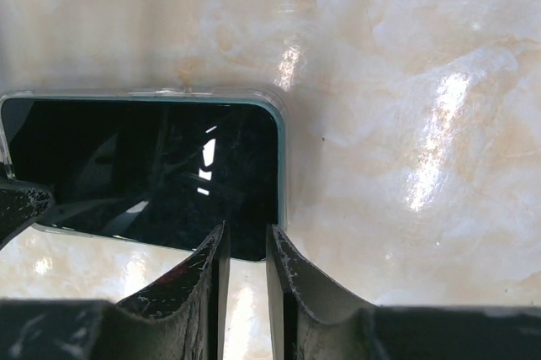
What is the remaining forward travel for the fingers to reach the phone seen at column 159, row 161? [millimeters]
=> Around 34 millimeters
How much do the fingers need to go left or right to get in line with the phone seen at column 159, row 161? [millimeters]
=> 41 millimeters to the left
